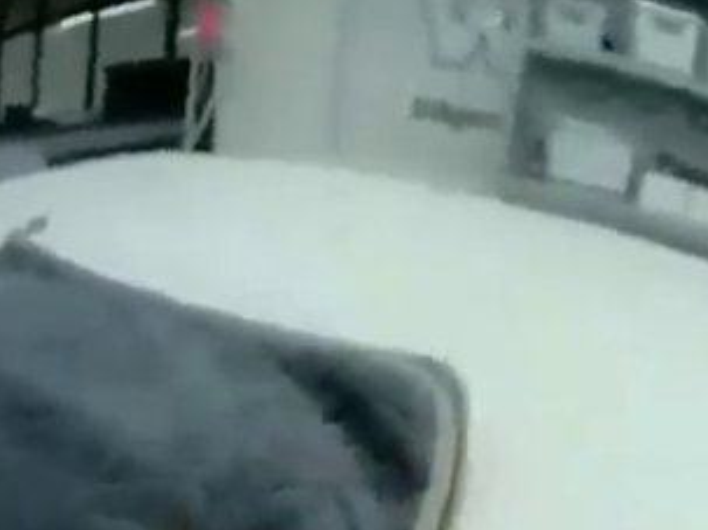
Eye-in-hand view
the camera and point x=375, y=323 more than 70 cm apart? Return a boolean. false
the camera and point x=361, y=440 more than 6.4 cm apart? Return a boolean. true
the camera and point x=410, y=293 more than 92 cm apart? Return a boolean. false
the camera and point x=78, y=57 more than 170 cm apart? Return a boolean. true
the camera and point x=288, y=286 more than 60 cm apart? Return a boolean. false
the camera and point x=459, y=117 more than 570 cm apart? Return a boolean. false
